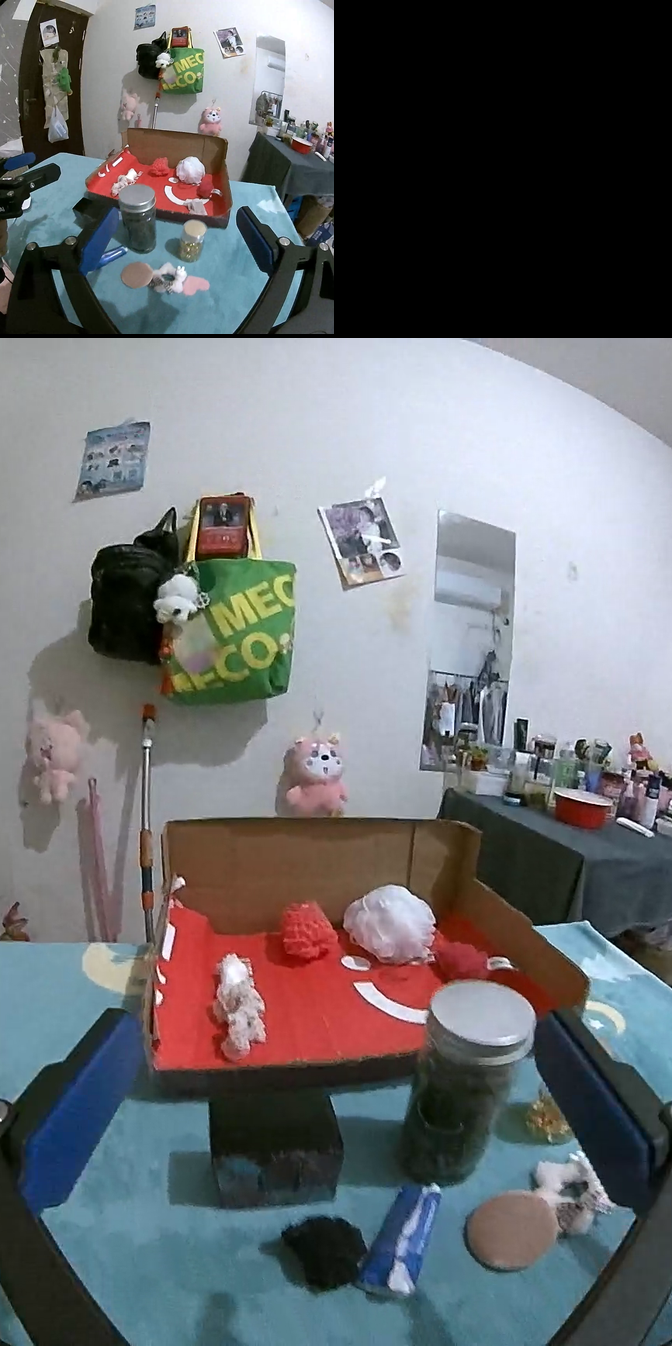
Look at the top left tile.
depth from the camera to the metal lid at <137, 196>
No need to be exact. Estimated at 0.23m.
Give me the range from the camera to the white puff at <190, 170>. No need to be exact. It's 0.47m away.
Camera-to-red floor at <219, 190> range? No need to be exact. Close to 0.40m.
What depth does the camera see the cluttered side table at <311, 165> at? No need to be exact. Depth: 0.61m.
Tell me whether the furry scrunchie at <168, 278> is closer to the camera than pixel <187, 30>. yes
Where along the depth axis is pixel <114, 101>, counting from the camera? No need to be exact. Roughly 1.42m.
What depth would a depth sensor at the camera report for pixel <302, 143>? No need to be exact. Pixel <302, 143> sits about 0.76m away.
